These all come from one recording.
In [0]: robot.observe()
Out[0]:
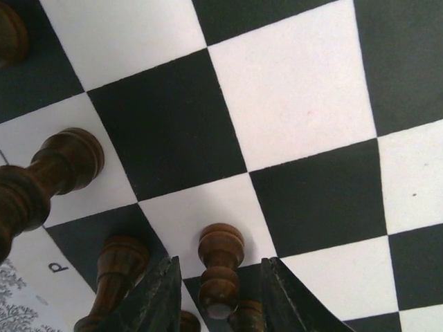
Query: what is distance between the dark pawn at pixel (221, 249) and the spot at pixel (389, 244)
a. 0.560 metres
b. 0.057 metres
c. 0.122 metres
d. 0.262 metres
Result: b.
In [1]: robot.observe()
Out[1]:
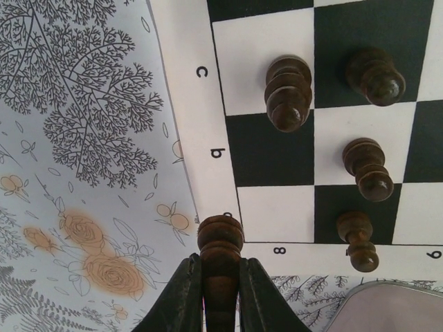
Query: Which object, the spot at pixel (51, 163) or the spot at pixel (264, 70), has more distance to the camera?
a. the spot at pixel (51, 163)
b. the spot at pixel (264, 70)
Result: a.
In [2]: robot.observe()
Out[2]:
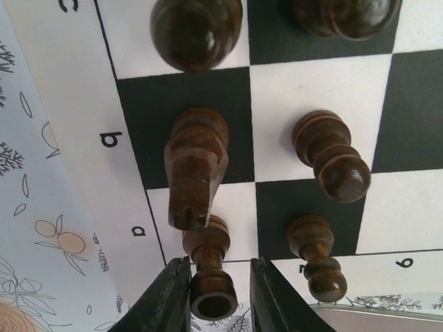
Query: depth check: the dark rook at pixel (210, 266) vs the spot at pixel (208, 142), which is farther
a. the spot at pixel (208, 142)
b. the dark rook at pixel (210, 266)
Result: b.
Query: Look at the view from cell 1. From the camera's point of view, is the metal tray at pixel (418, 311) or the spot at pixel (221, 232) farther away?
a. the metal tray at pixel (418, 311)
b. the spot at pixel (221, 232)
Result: a.
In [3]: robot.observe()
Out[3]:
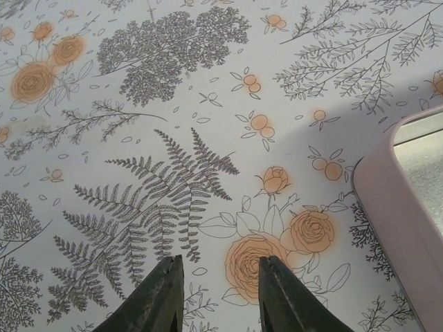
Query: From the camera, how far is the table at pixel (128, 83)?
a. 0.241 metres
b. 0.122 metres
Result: a.
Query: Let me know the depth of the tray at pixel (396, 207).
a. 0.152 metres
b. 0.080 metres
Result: a.
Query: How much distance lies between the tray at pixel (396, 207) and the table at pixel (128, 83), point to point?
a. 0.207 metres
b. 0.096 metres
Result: a.
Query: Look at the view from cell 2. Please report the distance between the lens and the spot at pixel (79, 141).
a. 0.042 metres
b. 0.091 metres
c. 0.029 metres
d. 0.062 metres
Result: b.
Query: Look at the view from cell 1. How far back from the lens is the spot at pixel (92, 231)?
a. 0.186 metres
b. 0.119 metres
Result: a.
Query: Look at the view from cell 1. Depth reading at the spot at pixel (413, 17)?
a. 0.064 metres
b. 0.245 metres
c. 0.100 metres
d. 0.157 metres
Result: c.
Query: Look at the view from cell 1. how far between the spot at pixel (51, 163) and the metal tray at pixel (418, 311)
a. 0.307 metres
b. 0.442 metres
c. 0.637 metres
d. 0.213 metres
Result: d.
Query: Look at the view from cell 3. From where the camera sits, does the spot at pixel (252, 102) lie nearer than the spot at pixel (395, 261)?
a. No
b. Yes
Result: a.
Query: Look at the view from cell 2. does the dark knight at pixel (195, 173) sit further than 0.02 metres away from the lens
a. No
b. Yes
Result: b.
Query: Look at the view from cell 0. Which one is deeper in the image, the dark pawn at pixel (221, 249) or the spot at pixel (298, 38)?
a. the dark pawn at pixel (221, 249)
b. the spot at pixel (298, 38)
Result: a.
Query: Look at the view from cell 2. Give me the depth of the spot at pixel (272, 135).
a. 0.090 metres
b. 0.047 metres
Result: a.
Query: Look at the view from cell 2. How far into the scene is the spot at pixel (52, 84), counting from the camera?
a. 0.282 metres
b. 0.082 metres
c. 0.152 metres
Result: b.
